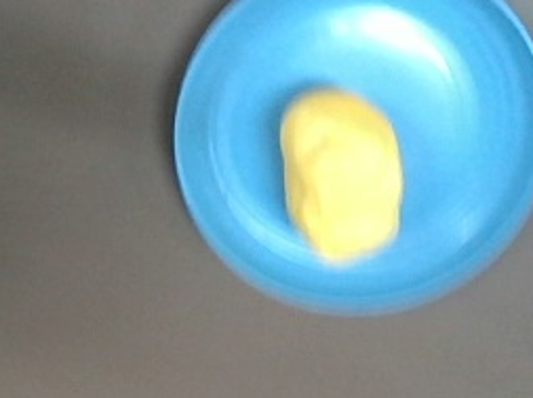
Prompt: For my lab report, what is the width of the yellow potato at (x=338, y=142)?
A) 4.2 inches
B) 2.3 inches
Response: B

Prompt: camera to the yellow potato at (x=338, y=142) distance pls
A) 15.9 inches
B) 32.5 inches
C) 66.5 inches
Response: A

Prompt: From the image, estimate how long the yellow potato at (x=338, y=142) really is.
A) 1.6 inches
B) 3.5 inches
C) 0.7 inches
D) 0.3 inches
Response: B

